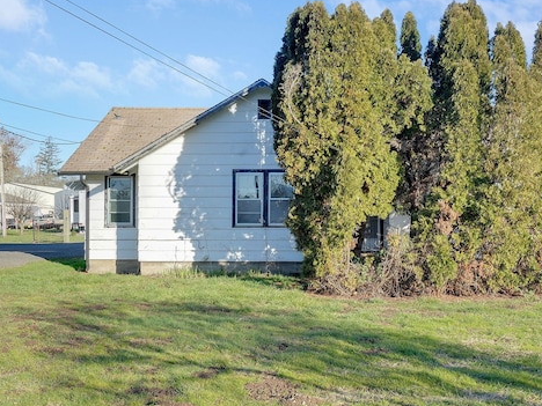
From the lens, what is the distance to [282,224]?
14.1m

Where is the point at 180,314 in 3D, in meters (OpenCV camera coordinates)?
(-1.45, 1.78, 8.80)

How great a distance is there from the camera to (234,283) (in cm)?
1223

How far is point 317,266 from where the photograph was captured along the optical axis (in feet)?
35.9

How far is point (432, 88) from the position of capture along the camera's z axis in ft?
38.5

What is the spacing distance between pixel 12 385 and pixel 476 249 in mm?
8559

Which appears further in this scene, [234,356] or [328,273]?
[328,273]

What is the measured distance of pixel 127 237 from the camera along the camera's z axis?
49.6 feet

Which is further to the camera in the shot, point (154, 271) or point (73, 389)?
point (154, 271)

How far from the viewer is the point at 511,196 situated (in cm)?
1070

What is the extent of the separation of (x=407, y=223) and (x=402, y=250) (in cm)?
344

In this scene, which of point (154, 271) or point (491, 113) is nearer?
point (491, 113)

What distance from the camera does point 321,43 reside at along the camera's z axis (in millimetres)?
10862

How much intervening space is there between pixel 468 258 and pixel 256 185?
5.78 m

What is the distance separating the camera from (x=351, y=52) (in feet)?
35.8

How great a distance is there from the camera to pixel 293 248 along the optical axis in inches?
553

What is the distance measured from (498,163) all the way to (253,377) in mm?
7545

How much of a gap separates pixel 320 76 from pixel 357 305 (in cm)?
451

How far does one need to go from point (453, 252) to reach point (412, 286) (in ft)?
3.45

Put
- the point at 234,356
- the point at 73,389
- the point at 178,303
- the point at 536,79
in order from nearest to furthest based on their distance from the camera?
the point at 73,389 < the point at 234,356 < the point at 178,303 < the point at 536,79

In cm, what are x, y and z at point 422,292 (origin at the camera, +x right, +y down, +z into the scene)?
(304, 179, 1088)

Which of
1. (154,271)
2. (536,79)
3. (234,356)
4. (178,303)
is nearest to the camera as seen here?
(234,356)

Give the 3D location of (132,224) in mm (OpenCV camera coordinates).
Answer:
(-3785, 606, 15157)
